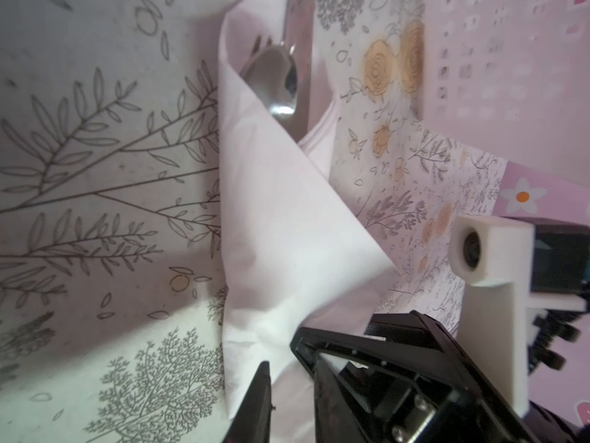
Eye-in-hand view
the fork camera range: 9.6 centimeters
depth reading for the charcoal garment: charcoal garment not found
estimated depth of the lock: not in the image
